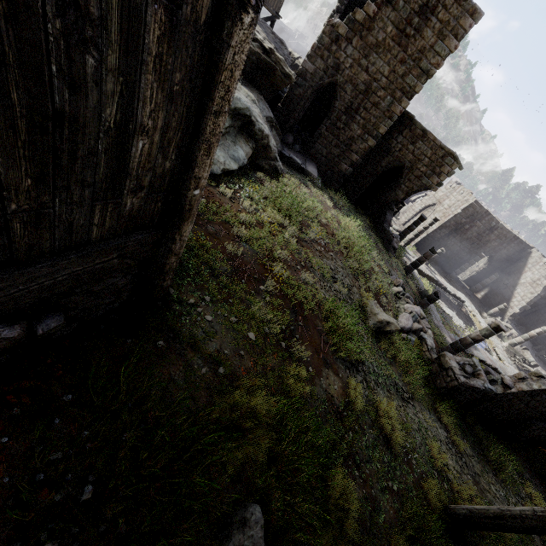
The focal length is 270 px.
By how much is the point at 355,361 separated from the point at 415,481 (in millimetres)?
3020

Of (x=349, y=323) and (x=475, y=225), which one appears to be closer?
(x=349, y=323)

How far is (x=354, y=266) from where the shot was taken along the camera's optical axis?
10297 mm

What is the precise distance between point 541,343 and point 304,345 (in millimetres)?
41694

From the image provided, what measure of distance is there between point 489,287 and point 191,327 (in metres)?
37.3

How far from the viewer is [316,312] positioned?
6.66 metres

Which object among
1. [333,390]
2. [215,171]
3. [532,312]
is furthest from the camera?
[532,312]

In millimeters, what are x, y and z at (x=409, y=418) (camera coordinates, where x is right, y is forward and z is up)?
(4071, 8117, -4325)

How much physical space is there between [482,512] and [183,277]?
324 inches

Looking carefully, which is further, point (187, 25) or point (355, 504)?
point (355, 504)

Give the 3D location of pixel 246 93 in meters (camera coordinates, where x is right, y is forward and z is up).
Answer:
(-1.22, 12.39, 8.15)

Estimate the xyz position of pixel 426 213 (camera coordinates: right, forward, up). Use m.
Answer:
(17.34, 30.73, 6.68)

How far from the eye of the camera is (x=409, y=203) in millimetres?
33844

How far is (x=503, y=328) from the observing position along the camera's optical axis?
12.6 metres

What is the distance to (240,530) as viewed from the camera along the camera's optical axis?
299 centimetres

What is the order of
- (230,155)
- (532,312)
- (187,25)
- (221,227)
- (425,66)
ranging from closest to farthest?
(187,25) → (221,227) → (230,155) → (425,66) → (532,312)

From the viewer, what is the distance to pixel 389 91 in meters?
15.0

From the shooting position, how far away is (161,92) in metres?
1.72

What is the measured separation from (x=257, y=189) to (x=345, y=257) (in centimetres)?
414

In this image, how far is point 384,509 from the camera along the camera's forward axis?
5246mm

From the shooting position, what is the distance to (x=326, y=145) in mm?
17016

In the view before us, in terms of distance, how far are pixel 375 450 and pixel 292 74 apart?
16219 mm

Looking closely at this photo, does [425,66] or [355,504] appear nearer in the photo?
[355,504]
